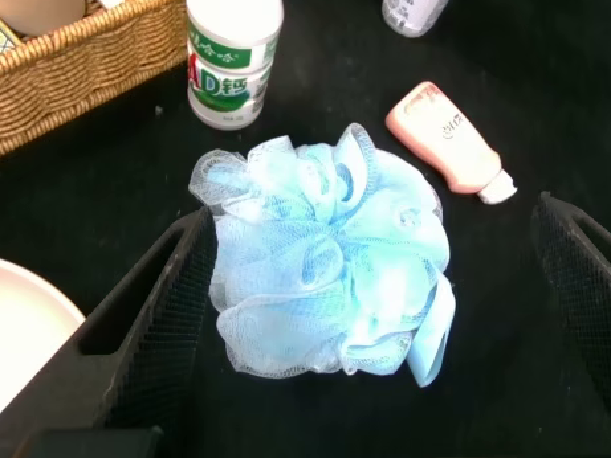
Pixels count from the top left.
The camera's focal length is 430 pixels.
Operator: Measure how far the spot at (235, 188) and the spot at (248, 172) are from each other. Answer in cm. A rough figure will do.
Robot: The distance is about 1cm.
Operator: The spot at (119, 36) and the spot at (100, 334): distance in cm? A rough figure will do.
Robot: My estimate is 23cm.
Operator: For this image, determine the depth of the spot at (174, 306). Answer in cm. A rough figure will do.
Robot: Close to 9cm.
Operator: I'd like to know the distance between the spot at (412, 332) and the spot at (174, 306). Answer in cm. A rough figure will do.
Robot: Roughly 16cm in a straight line.
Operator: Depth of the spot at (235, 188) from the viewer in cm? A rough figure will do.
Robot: Maybe 21cm.
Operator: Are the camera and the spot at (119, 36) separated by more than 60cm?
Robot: no
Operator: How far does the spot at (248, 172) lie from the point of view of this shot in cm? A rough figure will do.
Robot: 21cm, roughly.
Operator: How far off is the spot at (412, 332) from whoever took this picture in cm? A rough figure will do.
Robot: Roughly 22cm from the viewpoint.
